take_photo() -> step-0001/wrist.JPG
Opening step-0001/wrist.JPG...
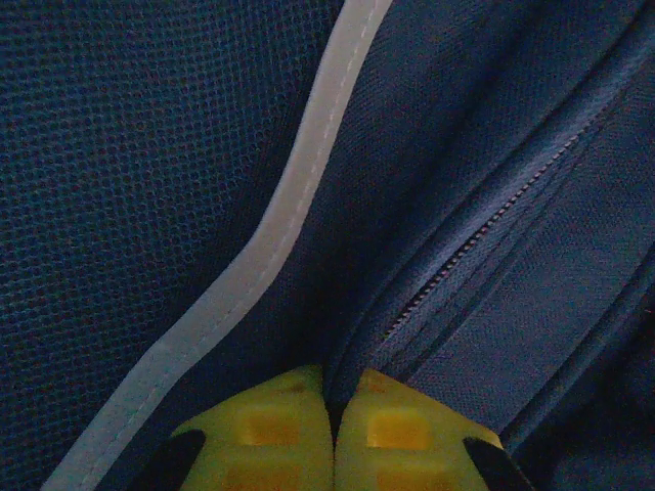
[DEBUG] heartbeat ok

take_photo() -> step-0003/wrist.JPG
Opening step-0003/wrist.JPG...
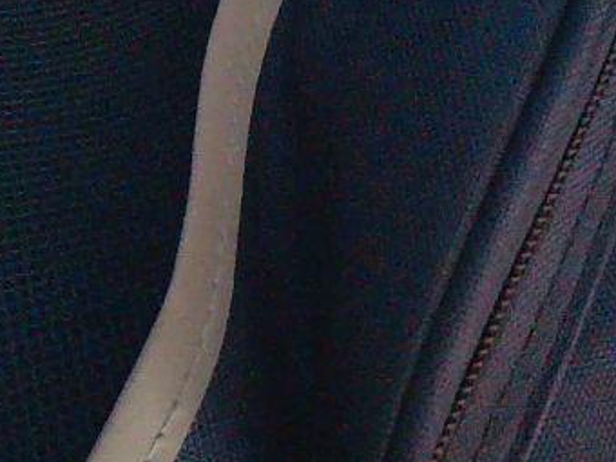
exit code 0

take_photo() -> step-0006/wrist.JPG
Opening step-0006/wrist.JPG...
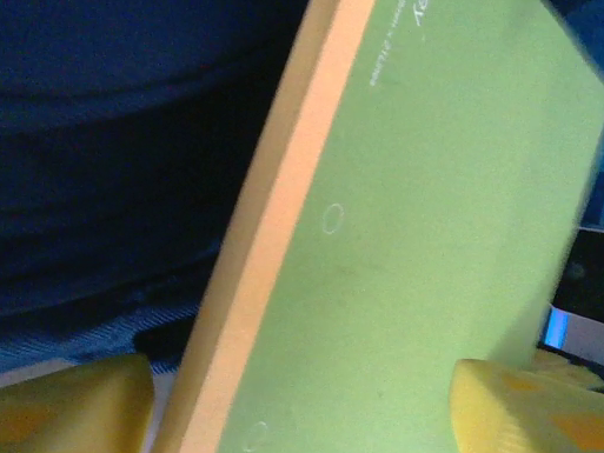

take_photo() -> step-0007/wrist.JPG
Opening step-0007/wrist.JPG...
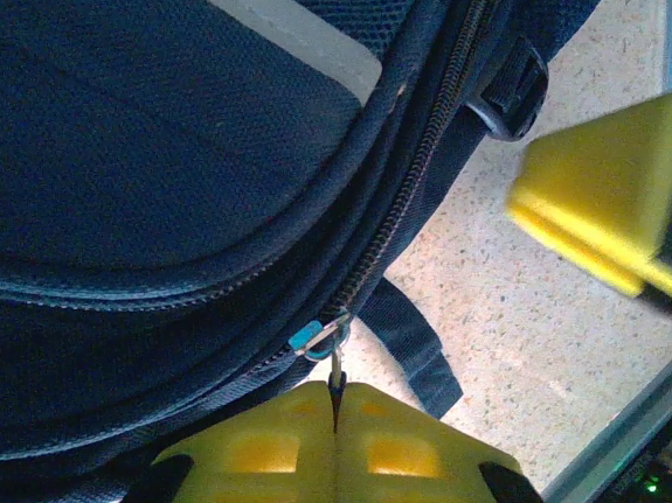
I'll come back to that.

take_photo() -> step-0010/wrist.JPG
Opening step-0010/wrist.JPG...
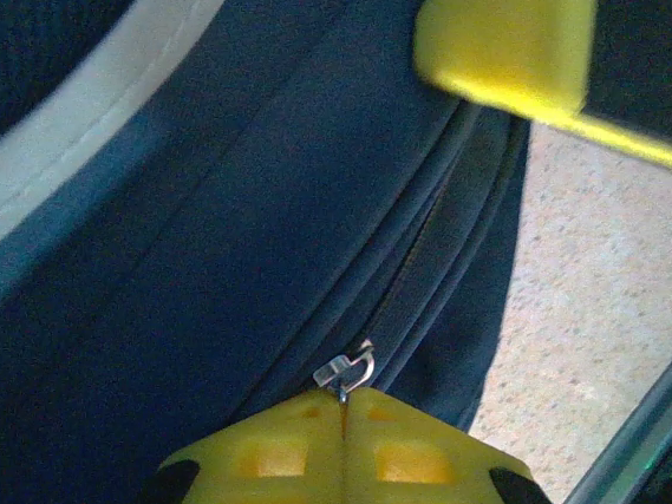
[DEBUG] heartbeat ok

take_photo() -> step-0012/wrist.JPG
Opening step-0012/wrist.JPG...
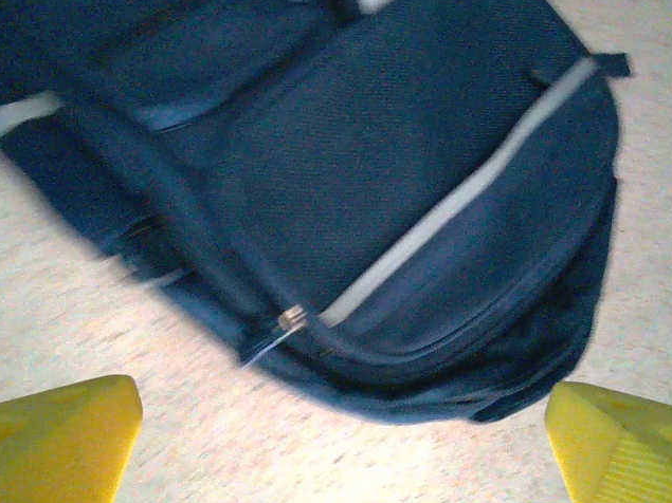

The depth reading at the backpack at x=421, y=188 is 220 millimeters.
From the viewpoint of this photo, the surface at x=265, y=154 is 197 millimeters away.
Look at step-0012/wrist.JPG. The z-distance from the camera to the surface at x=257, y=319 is 214 millimeters.
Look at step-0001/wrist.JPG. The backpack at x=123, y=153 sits 82 millimeters from the camera.
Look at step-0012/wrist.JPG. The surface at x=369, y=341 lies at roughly 214 millimeters from the camera.
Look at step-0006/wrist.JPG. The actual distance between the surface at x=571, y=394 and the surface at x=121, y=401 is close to 76 millimeters.
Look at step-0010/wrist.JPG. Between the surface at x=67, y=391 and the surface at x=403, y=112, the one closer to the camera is the surface at x=67, y=391.
